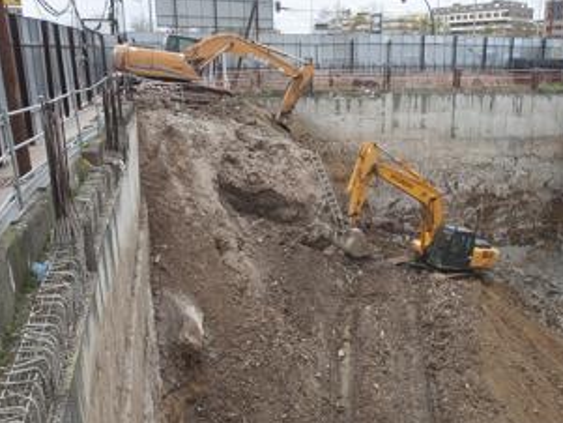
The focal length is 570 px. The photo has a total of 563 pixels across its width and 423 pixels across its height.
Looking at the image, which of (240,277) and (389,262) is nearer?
(240,277)

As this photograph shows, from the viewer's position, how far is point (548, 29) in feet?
174

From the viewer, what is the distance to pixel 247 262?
12.1 meters

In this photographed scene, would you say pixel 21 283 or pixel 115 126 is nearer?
pixel 21 283

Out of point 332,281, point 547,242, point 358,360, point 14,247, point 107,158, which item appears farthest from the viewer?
point 547,242

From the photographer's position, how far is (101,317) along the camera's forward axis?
5.70 meters

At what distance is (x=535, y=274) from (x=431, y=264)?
827 centimetres

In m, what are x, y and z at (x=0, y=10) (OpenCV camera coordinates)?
(-3.67, -2.66, 8.22)

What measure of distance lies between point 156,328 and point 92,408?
5120 millimetres

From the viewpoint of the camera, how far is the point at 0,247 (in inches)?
190

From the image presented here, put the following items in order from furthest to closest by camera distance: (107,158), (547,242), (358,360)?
(547,242), (358,360), (107,158)

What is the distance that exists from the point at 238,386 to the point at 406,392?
3241 millimetres

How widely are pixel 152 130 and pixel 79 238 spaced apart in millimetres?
9219

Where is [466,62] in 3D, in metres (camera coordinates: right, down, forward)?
(10.83, -8.67, 32.46)

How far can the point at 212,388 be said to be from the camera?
9599 millimetres

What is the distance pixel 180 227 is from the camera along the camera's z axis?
11.9 meters

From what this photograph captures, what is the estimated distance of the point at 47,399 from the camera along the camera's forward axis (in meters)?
3.78

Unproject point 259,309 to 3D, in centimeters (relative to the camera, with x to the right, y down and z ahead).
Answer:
(-40, 192, 1119)

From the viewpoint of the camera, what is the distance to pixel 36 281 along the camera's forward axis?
5.12 metres

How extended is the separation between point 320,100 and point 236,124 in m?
5.54

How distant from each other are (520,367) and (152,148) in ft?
31.5

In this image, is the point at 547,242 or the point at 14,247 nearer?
the point at 14,247

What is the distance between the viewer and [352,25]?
2452 inches
